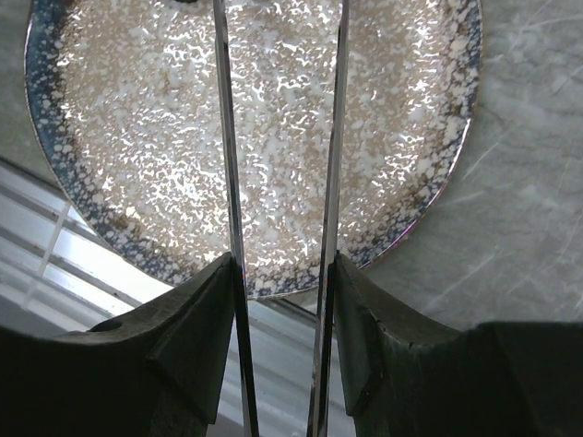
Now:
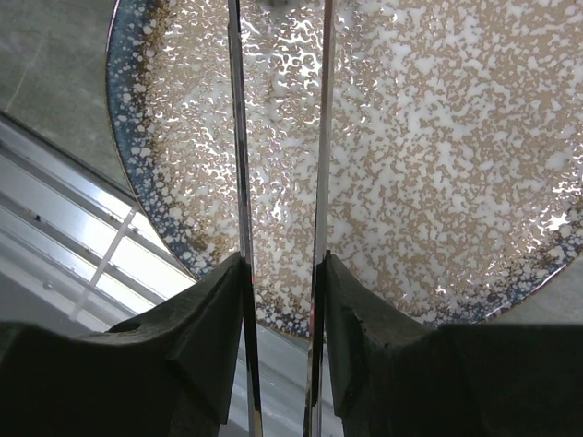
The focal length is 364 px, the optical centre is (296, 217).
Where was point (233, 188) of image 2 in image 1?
[147, 172]
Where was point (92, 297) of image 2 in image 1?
[40, 286]
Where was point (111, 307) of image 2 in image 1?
[58, 294]
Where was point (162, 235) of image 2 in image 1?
[87, 218]
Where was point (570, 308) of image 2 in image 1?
[458, 247]
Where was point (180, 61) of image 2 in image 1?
[91, 69]
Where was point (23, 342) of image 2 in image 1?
on the gripper
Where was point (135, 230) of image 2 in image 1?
[74, 222]
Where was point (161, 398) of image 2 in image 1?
on the gripper
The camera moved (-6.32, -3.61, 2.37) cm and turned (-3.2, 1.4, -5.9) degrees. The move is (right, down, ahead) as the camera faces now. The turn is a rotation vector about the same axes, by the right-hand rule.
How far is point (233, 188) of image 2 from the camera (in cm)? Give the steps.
Same point in image 1: (147, 172)
Lens distortion: small
Without the rotation = (147, 172) rotated by (3.2, -1.4, 5.9) degrees = (142, 135)
Shift in x = 142 - 233 = -91 px
Pixels from centre = 142 - 296 = -154 px
Depth = (focal length * move right - pixels from centre * move ahead) / shift = (364 * (-6.32) - (-154) * 2.37) / (-91) = (-2300.48 - (-364.98)) / (-91) = -1935.5 / (-91) = 21.3 cm
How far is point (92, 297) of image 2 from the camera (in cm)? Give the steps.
Same point in image 1: (40, 286)
Lens distortion: small
Without the rotation = (40, 286) rotated by (3.2, -1.4, 5.9) degrees = (24, 239)
Shift in x = 24 - 92 = -68 px
Pixels from centre = 24 - 296 = -272 px
Depth = (focal length * move right - pixels from centre * move ahead) / shift = (364 * (-6.32) - (-272) * 2.37) / (-68) = (-2300.48 - (-644.64)) / (-68) = -1655.84 / (-68) = 24.4 cm
